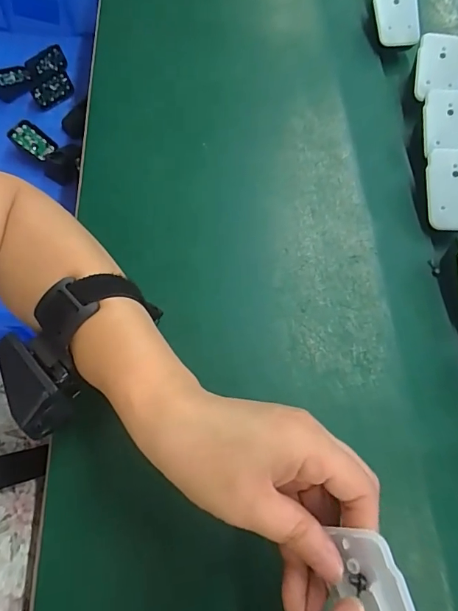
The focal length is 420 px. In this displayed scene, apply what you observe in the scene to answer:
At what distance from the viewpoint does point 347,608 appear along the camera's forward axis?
0.620 feet

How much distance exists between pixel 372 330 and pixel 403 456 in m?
0.09

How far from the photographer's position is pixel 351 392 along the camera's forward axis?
0.997ft

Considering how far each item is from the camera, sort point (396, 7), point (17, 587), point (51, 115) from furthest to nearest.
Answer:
point (51, 115) > point (396, 7) > point (17, 587)

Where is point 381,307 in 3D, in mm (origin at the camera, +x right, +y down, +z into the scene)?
(118, 1, 322)

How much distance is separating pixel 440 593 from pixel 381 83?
1.404 ft

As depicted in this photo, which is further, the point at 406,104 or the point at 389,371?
the point at 406,104

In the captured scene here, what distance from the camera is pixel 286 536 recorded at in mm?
198

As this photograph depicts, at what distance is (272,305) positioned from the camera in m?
0.32

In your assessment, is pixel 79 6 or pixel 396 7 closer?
pixel 396 7

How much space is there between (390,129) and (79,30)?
623 millimetres

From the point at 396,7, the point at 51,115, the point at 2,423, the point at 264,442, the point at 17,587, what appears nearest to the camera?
the point at 264,442

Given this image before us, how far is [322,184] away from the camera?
0.36m

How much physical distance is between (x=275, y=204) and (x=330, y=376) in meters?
0.15

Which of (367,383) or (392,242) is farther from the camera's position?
(392,242)

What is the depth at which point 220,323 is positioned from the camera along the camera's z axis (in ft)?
1.03

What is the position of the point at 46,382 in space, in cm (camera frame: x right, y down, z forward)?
(-10.2, 4.3, 23.7)

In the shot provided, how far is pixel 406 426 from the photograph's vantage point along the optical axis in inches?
11.81

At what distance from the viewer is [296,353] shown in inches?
12.19

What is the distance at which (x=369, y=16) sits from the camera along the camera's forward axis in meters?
0.43

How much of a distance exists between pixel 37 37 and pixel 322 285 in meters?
0.75

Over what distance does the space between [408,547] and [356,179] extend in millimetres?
279

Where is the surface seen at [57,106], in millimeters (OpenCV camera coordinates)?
(-288, -335, 675)
